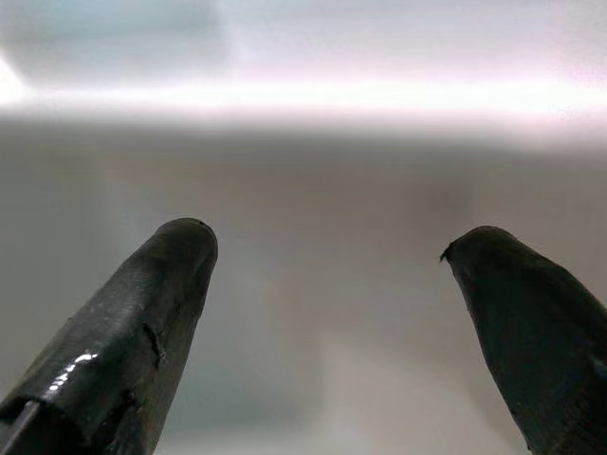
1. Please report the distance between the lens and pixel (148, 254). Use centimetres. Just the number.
7.3
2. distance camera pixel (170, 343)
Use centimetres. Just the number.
6.6
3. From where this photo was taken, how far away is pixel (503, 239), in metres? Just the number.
0.085
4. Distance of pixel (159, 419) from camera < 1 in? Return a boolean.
false
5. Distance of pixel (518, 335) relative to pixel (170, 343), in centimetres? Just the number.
6.5
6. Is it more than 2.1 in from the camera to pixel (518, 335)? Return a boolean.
true
